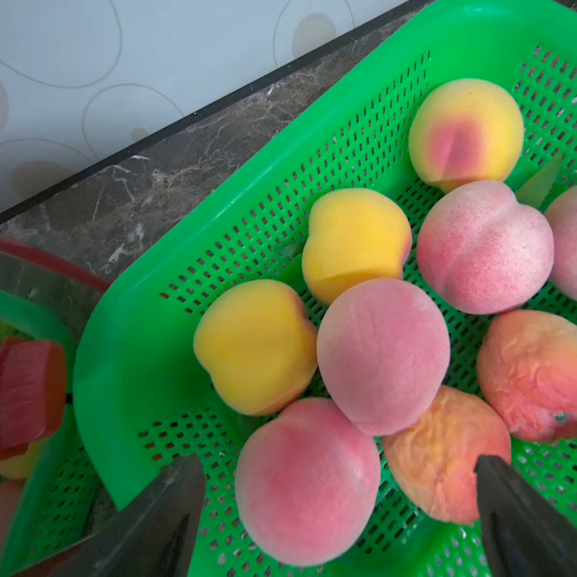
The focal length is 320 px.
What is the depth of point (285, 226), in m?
0.235
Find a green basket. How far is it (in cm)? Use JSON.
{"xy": [119, 380], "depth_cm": 18.0}
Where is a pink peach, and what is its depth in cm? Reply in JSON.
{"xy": [308, 480], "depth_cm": 15.7}
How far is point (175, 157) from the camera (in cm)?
32.9
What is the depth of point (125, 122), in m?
0.349
